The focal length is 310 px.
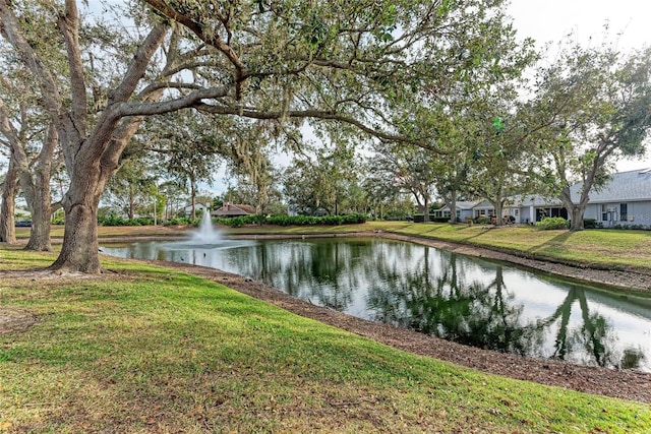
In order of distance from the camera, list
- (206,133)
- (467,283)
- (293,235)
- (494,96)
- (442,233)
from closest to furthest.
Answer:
(494,96), (206,133), (467,283), (442,233), (293,235)

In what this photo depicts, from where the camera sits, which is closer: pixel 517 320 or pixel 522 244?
pixel 517 320

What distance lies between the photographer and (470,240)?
23562mm

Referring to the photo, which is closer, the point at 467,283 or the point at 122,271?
the point at 122,271

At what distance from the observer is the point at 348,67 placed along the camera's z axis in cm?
550

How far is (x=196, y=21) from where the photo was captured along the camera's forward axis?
4430 millimetres

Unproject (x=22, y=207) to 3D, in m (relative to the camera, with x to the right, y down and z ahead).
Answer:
(-40.95, -1.24, 41.44)

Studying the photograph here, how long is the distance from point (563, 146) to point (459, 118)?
187cm

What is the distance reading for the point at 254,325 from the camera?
524cm

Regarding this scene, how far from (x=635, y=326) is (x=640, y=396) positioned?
4476mm

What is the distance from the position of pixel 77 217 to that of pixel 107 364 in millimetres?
5479

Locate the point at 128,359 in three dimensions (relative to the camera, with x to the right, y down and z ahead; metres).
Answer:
(-2.21, 1.60, 3.44)

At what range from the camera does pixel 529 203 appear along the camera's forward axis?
1426 inches

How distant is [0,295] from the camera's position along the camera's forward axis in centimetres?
541

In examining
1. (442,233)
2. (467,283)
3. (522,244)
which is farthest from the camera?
(442,233)

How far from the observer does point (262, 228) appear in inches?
1575

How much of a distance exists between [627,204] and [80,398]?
1339 inches

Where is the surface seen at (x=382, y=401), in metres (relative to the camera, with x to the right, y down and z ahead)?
(0.57, 1.84, 3.04)

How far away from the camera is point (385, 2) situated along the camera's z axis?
4.66m

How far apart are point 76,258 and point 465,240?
23836 mm

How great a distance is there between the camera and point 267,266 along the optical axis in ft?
52.7

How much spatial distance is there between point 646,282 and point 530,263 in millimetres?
4992
